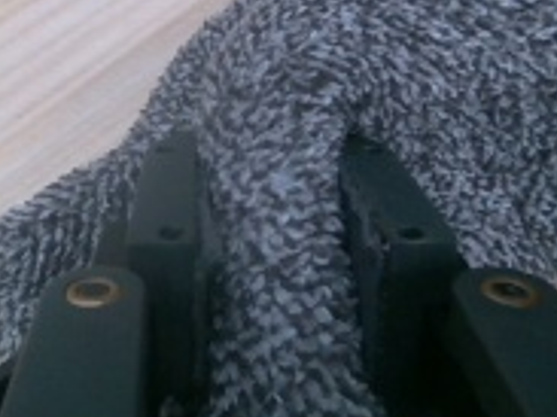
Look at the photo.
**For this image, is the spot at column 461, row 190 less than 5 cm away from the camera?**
No

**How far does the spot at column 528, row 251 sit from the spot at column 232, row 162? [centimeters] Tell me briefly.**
They're about 4.1 cm apart.

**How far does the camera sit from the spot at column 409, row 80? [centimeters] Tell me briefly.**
Somewhere near 8.7 cm.

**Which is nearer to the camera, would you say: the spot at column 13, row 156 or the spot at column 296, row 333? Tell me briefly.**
The spot at column 296, row 333, it seems.

